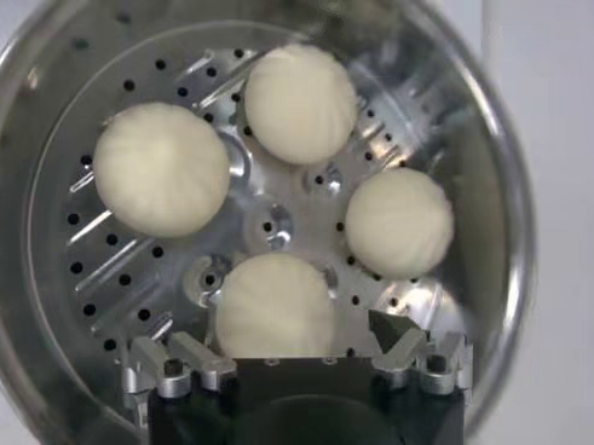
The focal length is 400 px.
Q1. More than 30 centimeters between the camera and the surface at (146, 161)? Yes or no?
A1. no

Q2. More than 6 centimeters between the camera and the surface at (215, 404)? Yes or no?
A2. yes

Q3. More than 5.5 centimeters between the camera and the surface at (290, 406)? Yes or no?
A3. yes

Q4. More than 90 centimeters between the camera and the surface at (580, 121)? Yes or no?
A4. no

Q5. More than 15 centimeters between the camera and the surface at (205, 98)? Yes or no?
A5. yes

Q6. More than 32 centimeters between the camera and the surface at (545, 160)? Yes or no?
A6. yes

